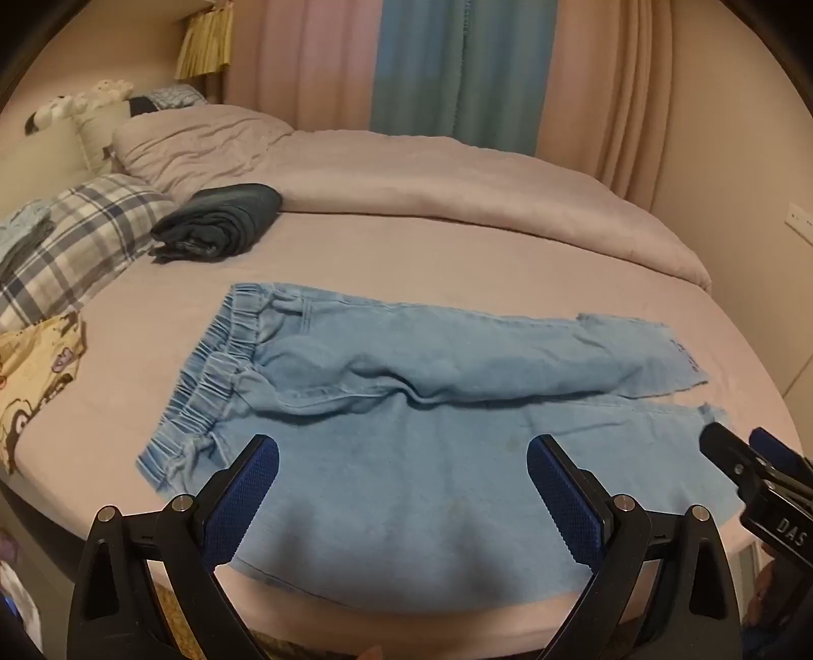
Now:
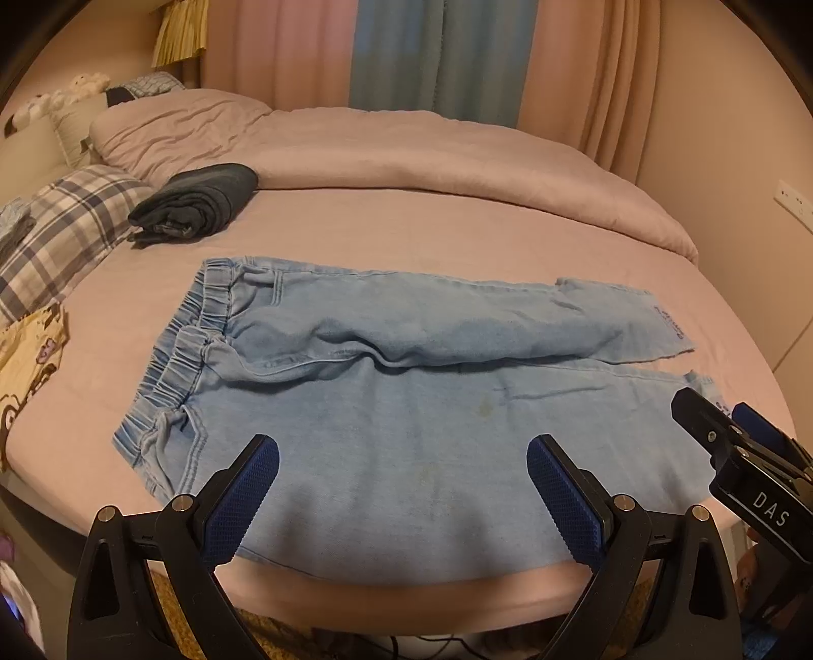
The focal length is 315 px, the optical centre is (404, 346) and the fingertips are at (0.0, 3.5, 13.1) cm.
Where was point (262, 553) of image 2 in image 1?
[295, 583]
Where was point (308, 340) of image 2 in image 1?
[341, 374]
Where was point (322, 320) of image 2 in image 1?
[357, 354]
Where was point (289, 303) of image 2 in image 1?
[319, 333]
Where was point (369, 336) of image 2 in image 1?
[404, 373]
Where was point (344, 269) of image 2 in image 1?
[373, 300]
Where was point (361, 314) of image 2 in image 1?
[395, 350]
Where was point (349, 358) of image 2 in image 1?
[383, 393]
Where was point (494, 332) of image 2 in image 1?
[523, 370]
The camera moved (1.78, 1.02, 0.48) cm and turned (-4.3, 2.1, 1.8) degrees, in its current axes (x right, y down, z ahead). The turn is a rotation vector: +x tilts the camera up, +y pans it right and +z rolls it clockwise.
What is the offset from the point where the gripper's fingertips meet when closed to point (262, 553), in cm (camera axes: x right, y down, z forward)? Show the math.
Same point in image 1: (295, 583)
Lens distortion: too large to triangulate
Estimated depth ~ 15.0 cm
Right of the camera ~ -8.8 cm
Down from the camera ~ 12.9 cm
From the fingertips = (right, down, depth) - fingertips = (-8.8, 12.9, 15.0) - (0.0, 3.5, 13.1) = (-8.8, 9.4, 1.9) cm
Between the fingers? no
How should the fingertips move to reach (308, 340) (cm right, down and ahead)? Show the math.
Same point in image 1: (341, 374)
Lens distortion: too large to triangulate
Estimated depth ~ 24.0 cm
Right of the camera ~ -7.6 cm
Down from the camera ~ -0.5 cm
From the fingertips = (right, down, depth) - fingertips = (-7.6, -0.5, 24.0) - (0.0, 3.5, 13.1) = (-7.6, -4.0, 10.9) cm
Between the fingers? no
